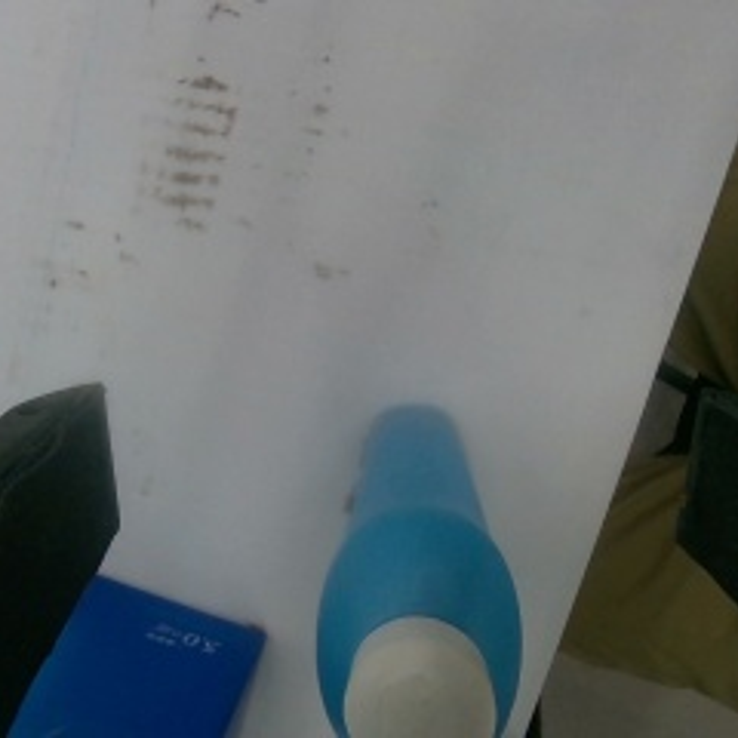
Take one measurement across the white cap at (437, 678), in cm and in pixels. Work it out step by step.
Real size ~ 2.9 cm
Edge pixels: (352, 678), (487, 678)
Size in the image = 487 - 352 = 135 px
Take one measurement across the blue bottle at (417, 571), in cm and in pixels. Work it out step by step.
Real size ~ 4.5 cm
Edge pixels: (330, 571), (508, 571)
Size in the image = 508 - 330 = 178 px
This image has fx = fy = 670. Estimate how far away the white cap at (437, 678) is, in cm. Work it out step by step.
Distance from the camera = focal length * real size / size in the image = 670 * 2.9 / 135 = 14.4 cm
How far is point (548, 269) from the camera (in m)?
0.310
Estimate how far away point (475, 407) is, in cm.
32.2
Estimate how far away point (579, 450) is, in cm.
31.9
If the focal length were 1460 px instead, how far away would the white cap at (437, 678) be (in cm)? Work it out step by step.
Distance from the camera = focal length * real size / size in the image = 1460 * 2.9 / 135 = 31.4 cm
